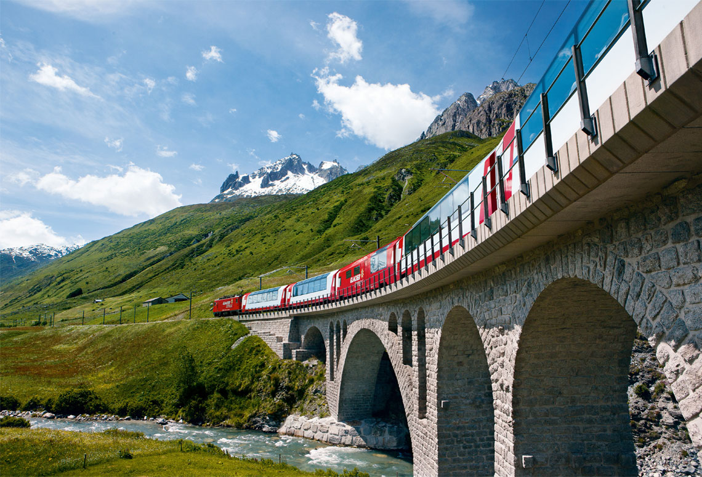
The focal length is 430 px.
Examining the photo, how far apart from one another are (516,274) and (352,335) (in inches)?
865

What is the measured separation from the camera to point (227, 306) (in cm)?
6450

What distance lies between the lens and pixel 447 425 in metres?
16.6

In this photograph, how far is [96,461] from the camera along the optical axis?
21844 millimetres

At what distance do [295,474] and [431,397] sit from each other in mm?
9941

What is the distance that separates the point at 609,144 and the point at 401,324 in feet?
56.4

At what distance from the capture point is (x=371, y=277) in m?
24.7

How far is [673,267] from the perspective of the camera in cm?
531

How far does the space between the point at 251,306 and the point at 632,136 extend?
57.4 metres

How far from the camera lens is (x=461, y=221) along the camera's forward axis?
498 inches

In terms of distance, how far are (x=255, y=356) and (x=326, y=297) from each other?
14.6 meters

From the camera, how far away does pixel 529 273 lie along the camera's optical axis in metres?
9.55

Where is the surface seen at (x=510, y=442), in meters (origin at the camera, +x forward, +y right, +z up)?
(10.29, 3.82, -4.89)

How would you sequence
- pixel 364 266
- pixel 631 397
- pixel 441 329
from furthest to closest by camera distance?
1. pixel 364 266
2. pixel 631 397
3. pixel 441 329

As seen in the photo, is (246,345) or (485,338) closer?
(485,338)

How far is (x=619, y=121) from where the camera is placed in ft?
14.5

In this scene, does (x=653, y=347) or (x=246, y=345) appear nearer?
(x=653, y=347)

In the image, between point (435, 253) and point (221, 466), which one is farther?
point (221, 466)

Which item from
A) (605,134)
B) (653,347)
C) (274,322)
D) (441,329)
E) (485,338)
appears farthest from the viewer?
(274,322)

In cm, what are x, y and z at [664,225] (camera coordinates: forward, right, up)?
(551, 401, 17)

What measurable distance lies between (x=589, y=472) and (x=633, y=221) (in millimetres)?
7357

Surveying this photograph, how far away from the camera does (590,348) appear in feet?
32.2

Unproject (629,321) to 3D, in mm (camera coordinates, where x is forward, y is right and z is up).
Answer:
(9500, 6151, -1835)
